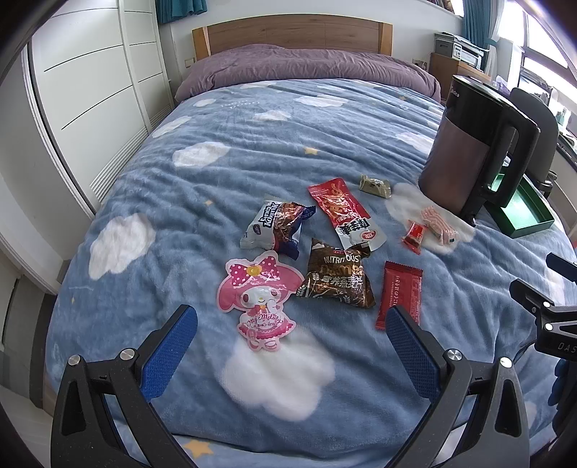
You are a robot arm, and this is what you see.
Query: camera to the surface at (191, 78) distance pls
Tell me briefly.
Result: Somewhere near 0.844 metres.
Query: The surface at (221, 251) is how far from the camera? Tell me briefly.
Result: Estimated at 0.287 metres.
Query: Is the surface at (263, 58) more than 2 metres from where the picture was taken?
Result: no
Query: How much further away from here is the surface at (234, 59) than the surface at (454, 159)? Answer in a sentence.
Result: The surface at (234, 59) sits 0.631 metres further back.
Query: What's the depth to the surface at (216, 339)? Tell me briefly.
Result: Looks like 0.217 metres.
